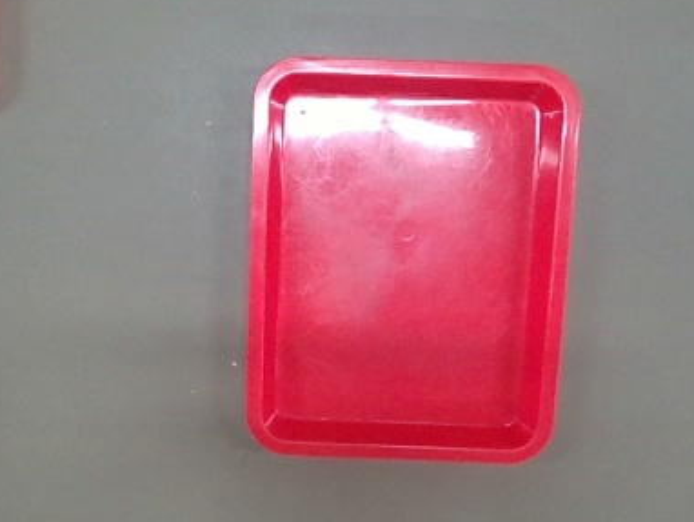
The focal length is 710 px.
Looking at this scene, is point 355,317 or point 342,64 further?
point 355,317

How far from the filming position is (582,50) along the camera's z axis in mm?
606

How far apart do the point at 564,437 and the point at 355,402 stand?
0.191 m

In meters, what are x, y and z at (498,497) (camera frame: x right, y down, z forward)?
(0.138, 0.216, 0.639)

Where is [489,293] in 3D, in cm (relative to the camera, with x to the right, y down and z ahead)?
(12.4, 2.9, 62.0)

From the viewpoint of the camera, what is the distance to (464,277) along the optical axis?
2.029ft

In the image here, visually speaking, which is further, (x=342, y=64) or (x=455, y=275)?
(x=455, y=275)

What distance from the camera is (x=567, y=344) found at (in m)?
0.627

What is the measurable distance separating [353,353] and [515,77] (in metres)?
0.266

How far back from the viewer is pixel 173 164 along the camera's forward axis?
1.991 feet

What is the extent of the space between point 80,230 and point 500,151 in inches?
14.57

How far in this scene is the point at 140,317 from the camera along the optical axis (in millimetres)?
618

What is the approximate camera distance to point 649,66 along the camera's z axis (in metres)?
0.608

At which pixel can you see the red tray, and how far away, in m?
(409, 284), 0.618 m

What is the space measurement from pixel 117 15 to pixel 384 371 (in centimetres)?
38.3

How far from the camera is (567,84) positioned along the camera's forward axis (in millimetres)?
573

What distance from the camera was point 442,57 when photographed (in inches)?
23.75
